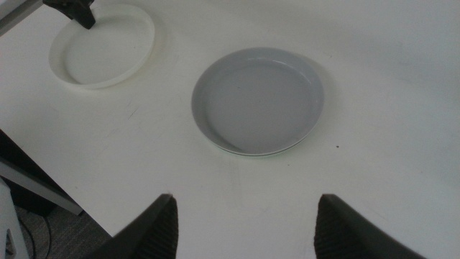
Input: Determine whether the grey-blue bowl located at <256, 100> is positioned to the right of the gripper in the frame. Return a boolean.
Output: true
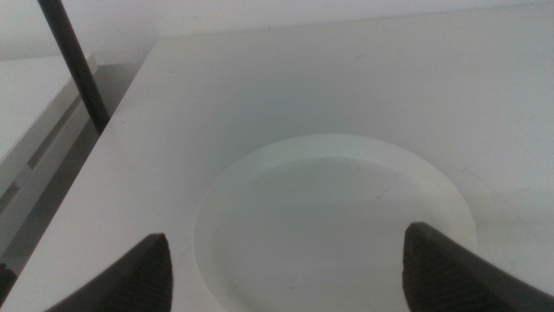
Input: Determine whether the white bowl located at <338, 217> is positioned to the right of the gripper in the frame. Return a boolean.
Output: true
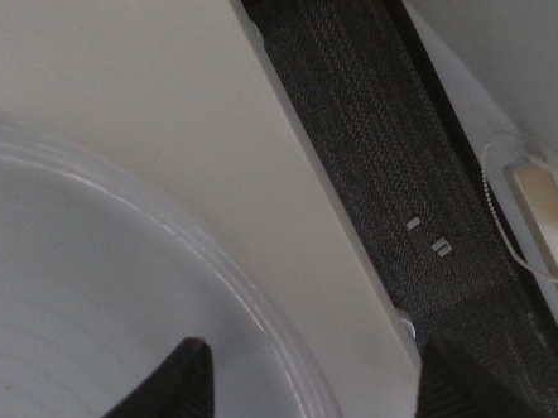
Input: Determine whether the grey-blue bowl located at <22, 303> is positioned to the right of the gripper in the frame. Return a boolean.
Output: false
